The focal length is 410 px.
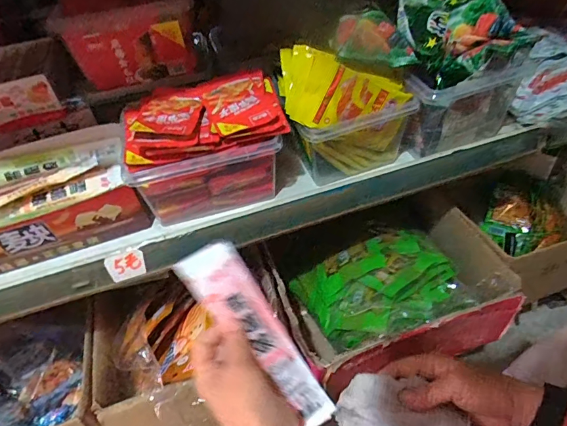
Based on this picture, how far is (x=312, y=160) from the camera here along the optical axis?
0.541 metres

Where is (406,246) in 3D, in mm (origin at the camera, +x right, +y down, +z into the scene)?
(199, 55, 659)

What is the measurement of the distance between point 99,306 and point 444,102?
57.7 centimetres

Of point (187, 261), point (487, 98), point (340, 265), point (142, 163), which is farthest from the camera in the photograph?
point (340, 265)

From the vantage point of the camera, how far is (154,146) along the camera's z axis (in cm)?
44.3

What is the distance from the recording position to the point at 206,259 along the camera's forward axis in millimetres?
374

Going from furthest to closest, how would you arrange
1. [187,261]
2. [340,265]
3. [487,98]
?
[340,265] > [487,98] > [187,261]

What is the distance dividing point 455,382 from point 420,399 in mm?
35

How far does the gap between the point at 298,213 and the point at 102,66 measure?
325mm

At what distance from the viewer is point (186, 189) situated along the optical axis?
1.607 feet

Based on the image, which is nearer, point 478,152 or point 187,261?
point 187,261

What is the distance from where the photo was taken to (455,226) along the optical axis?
2.247 ft

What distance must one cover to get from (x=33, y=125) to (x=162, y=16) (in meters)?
0.255

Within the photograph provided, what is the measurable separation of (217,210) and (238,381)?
9.74 inches

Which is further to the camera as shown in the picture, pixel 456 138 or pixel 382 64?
pixel 456 138

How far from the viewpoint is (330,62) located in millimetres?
438

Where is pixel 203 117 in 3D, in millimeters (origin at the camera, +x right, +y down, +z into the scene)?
(-96, -115, 492)

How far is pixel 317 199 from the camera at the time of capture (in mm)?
529

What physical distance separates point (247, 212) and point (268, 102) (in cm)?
13.8

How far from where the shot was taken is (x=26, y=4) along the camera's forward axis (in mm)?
628

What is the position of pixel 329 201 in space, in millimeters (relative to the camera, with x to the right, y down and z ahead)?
(61, -15, 534)

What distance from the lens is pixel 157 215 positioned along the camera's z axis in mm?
514

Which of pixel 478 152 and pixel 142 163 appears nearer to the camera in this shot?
pixel 142 163
